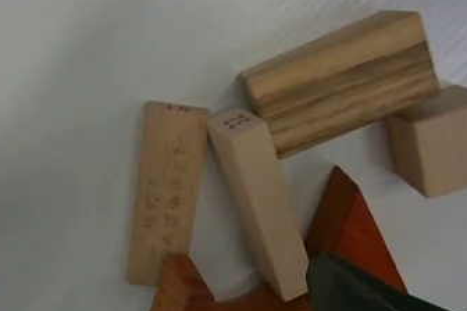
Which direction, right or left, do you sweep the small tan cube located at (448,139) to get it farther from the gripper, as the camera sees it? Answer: right
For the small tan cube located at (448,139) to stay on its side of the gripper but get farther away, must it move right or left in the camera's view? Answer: right
